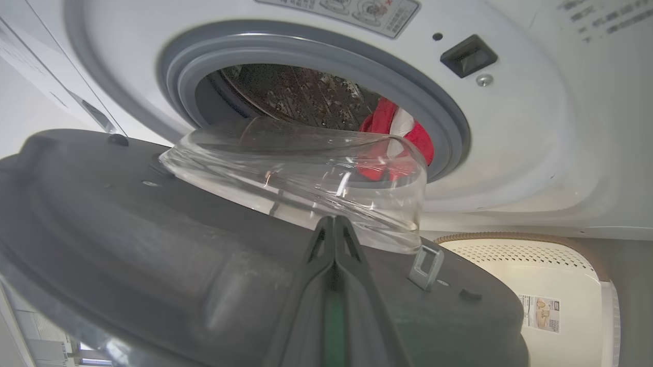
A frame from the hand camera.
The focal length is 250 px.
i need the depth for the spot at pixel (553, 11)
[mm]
118
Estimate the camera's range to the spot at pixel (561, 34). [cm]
12.7
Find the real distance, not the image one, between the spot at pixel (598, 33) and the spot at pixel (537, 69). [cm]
2.9
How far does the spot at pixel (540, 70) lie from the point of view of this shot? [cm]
14.8
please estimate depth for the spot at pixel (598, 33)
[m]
0.122
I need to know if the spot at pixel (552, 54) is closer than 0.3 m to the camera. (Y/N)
Y
